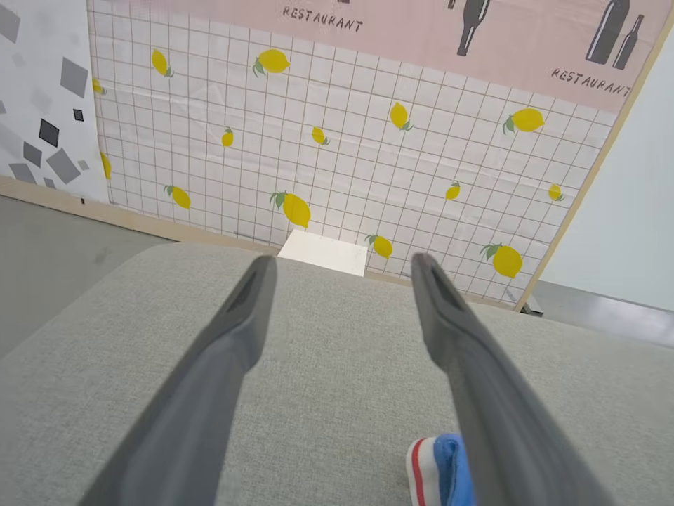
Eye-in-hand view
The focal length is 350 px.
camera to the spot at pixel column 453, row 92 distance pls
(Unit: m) Roughly 0.751m.
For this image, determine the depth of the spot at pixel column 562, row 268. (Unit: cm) Roughly 112.1cm.
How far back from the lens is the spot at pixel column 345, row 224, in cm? It's roughly 94.8cm from the lens.
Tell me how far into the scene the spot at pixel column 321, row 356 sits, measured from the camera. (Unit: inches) I'd estimate 12.3in.
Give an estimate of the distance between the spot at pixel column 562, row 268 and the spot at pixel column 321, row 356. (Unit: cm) ~110.2cm
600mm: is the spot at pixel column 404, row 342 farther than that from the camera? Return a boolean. false
